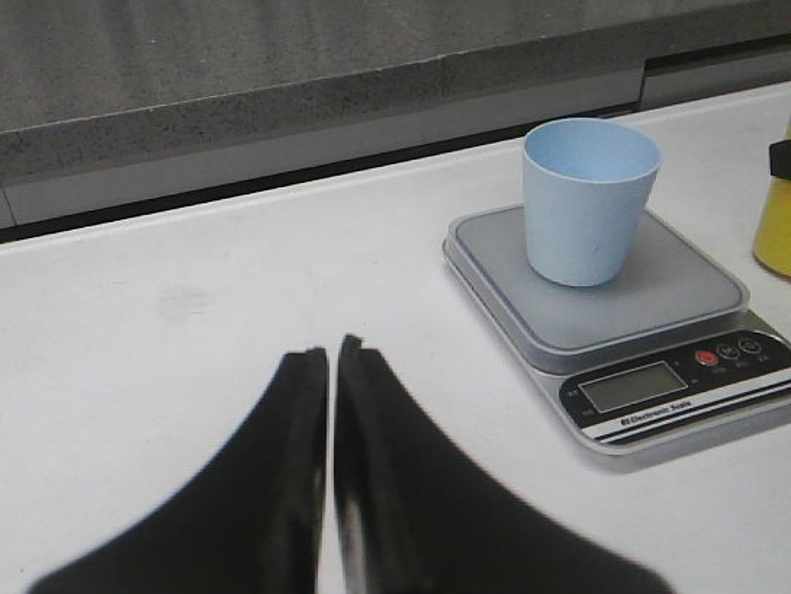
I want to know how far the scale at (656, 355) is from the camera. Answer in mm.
About 408 mm.
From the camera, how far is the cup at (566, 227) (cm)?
The cup at (566, 227) sits about 40.7 cm away.
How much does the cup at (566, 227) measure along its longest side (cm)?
10.0 cm or so.
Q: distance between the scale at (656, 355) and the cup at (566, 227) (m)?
It's about 0.089 m.
